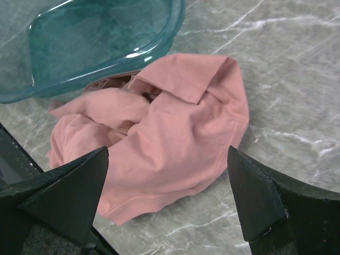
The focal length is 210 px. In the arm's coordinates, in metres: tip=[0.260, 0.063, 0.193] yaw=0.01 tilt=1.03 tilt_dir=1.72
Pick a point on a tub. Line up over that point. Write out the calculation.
Tub: at (101, 37)
Where the gripper would land: (190, 154)
Offset right in the image ≈ -0.181 m
Offset up in the image ≈ 0.221 m
Image right, in the arm's axes = (cos(yaw), sin(yaw)) = (cos(0.01), sin(0.01)) = (1.000, 0.010)
Image up, in the arm's axes = (-sin(yaw), cos(yaw)) = (-0.010, 1.000)
Move = offset right × image right + offset up × image up = -0.181 × (1.000, 0.010) + 0.221 × (-0.010, 1.000) = (-0.183, 0.219) m
New position = tip + move = (0.260, 0.063) + (-0.183, 0.219) = (0.077, 0.282) m
Length of the move = √((-0.183)² + 0.219²) = 0.285 m
Lined up already (within 0.02 m)? 0.285 ≥ 0.02, so no
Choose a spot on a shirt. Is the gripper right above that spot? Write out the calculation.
Shirt: at (170, 138)
Where the gripper would land: (190, 154)
Offset right in the image ≈ -0.024 m
Offset up in the image ≈ 0.019 m
Image right, in the arm's axes = (cos(yaw), sin(yaw)) = (cos(0.01), sin(0.01)) = (1.000, 0.010)
Image up, in the arm's axes = (-sin(yaw), cos(yaw)) = (-0.010, 1.000)
Move = offset right × image right + offset up × image up = -0.024 × (1.000, 0.010) + 0.019 × (-0.010, 1.000) = (-0.024, 0.019) m
New position = tip + move = (0.260, 0.063) + (-0.024, 0.019) = (0.236, 0.082) m
Length of the move = √((-0.024)² + 0.019²) = 0.031 m
Lined up (within 0.02 m)? 0.031 ≥ 0.02, so no
